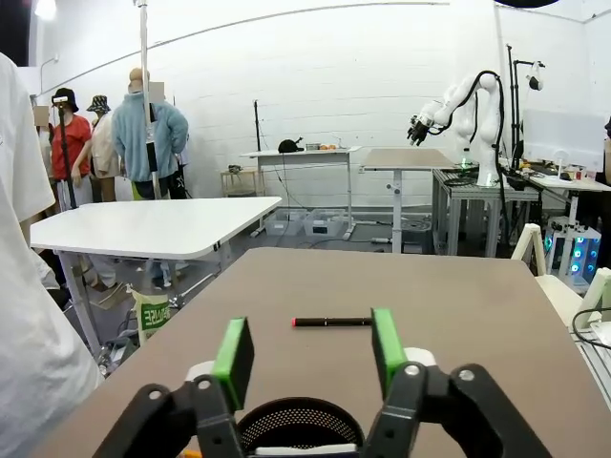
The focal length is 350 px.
Estimate depth: the holder at (298, 424).
[A] 0.22 meters
[B] 0.44 meters
[C] 0.11 meters
[D] 0.06 meters
A
Quick one: depth of pixel (532, 29)?
[A] 2.86 meters
[B] 1.43 meters
A
Find the depth of pixel (351, 386).
[A] 0.36 meters
[B] 0.62 meters
A
What's the as-the-crow-flies distance from the holder at (298, 424) to pixel (213, 422)?
[A] 0.16 meters
[B] 0.30 meters
A
From this vantage point, how far off is pixel (213, 422)?
[A] 0.06 meters
[B] 0.04 meters
[C] 0.09 meters
C
